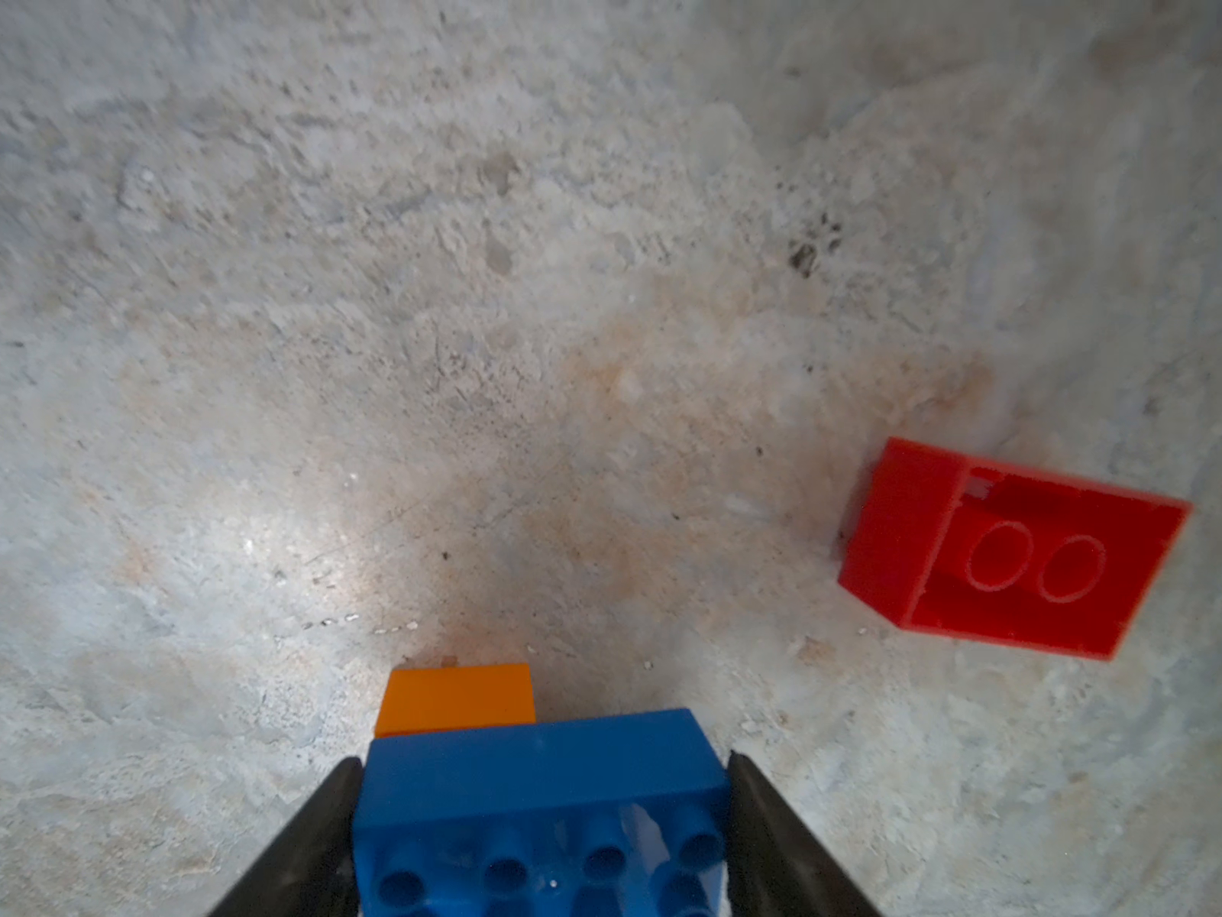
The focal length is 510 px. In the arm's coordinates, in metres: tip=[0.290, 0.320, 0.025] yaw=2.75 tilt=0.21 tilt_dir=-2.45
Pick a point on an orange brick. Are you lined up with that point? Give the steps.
Orange brick: pixel (454, 700)
Spot straight below the gripper: (538, 778)
Error right in the picture ≈ -0.015 m
Error up in the picture ≈ 0.010 m
Picture right, in the arm's axes = (cos(yaw), sin(yaw)) = (cos(2.75), sin(2.75)) = (-0.924, 0.382)
Picture up, in the arm's axes = (-sin(yaw), cos(yaw)) = (-0.382, -0.924)
Move = error right * picture right + error up * picture up = -0.015 * (-0.924, 0.382) + 0.010 * (-0.382, -0.924) = (0.010, -0.015) m
New position = tip + move = (0.290, 0.320) + (0.010, -0.015) = (0.300, 0.305) m
Length of the move = sqrt(0.010^2 + (-0.015)^2) = 0.018 m
Lined up (within 0.02 m)? 0.018 < 0.02, so yes
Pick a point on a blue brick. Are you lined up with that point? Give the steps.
Blue brick: pixel (538, 818)
Spot straight below the gripper: (538, 778)
Error right in the picture ≈ -0.002 m
Error up in the picture ≈ 0.007 m, after correcting for the viewing angle (in raw pixels, the point is below the landing spot)
Picture right, in the arm's axes = (cos(yaw), sin(yaw)) = (cos(2.75), sin(2.75)) = (-0.924, 0.382)
Picture up, in the arm's axes = (-sin(yaw), cos(yaw)) = (-0.382, -0.924)
Move = error right * picture right + error up * picture up = -0.002 * (-0.924, 0.382) + 0.007 * (-0.382, -0.924) = (-0.001, -0.007) m
New position = tip + move = (0.290, 0.320) + (-0.001, -0.007) = (0.289, 0.313) m
Length of the move = sqrt((-0.001)^2 + (-0.007)^2) = 0.007 m
Lined up (within 0.02 m)? 0.007 < 0.02, so yes
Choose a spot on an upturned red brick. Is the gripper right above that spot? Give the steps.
Upturned red brick: pixel (1007, 548)
Spot straight below the gripper: (538, 778)
Error right in the picture ≈ 0.078 m
Error up in the picture ≈ 0.043 m
Picture right, in the arm's axes = (cos(yaw), sin(yaw)) = (cos(2.75), sin(2.75)) = (-0.924, 0.382)
Picture up, in the arm's axes = (-sin(yaw), cos(yaw)) = (-0.382, -0.924)
Move = error right * picture right + error up * picture up = 0.078 * (-0.924, 0.382) + 0.043 * (-0.382, -0.924) = (-0.088, -0.010) m
New position = tip + move = (0.290, 0.320) + (-0.088, -0.010) = (0.202, 0.310) m
Length of the move = sqrt((-0.088)^2 + (-0.010)^2) = 0.089 m
Lined up (within 0.02 m)? 0.089 >= 0.02, so no
